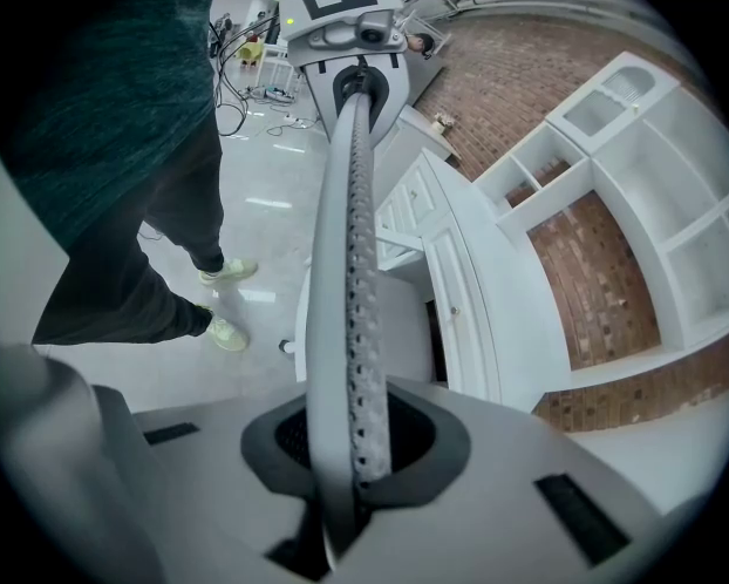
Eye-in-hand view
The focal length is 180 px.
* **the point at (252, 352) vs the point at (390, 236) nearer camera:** the point at (390, 236)
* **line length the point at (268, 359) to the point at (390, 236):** 80.9cm
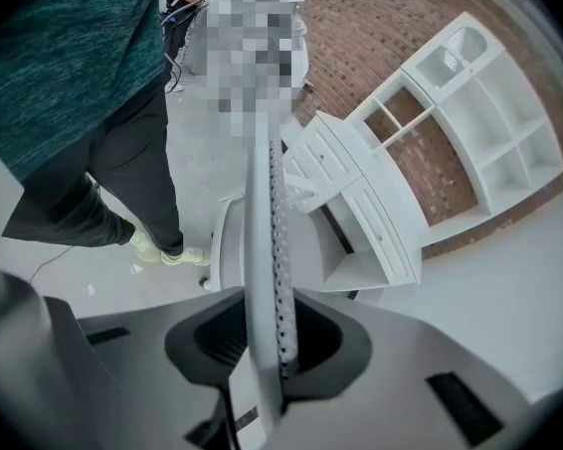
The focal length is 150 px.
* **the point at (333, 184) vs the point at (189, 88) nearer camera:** the point at (333, 184)
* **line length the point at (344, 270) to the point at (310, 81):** 178.9cm
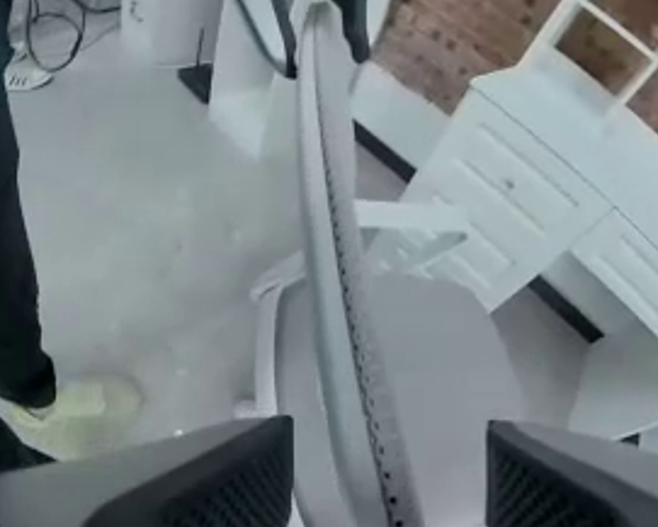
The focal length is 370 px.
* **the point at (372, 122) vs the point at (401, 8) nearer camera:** the point at (401, 8)
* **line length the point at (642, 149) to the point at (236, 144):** 144.4cm
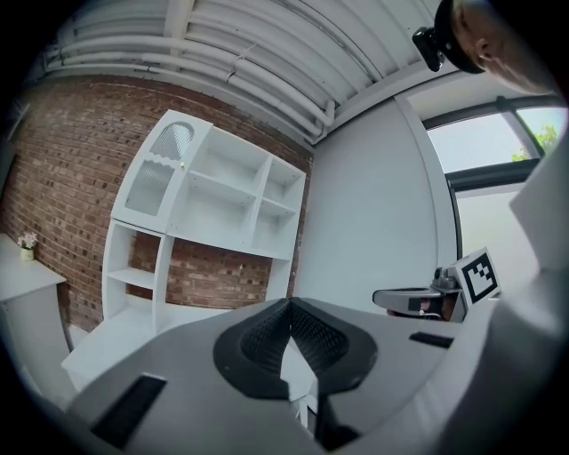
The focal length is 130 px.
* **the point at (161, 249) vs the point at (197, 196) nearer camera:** the point at (161, 249)
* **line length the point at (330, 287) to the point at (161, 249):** 104.3cm
